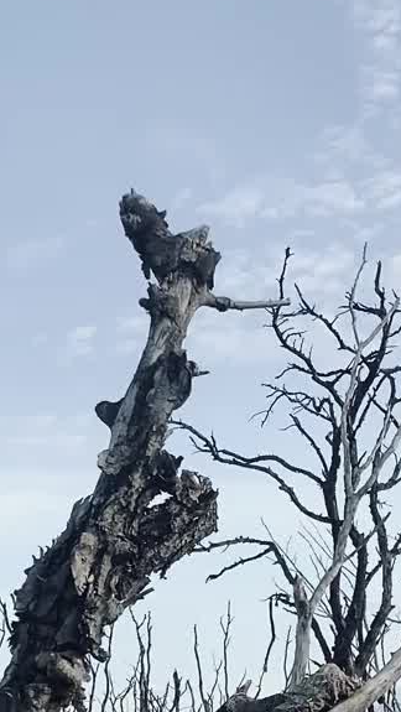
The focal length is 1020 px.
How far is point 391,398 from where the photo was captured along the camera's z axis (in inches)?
405

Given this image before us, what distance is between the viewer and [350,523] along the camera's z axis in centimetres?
936

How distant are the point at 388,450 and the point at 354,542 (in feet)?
3.17

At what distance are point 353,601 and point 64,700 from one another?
21.6 ft

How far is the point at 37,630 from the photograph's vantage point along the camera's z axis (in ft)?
11.8

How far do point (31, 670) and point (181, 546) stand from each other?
0.69 m

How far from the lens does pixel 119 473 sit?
3.78 meters

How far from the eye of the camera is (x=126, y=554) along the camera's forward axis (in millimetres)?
3700

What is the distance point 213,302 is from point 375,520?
618cm

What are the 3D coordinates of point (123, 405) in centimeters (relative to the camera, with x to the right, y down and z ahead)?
(-29, 20, 394)

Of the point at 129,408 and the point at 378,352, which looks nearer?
the point at 129,408

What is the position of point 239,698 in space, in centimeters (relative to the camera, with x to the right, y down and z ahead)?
(14, 125, 361)

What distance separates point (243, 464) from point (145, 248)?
607 cm

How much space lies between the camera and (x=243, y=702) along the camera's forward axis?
3616 mm

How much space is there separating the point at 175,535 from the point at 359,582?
6410 millimetres

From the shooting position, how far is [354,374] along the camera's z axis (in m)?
10.3

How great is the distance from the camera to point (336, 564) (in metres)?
9.01

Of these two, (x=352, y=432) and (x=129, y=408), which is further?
(x=352, y=432)

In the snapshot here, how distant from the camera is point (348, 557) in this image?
9389 mm

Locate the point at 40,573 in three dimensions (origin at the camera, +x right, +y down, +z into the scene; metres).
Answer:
(-0.58, 0.79, 3.69)
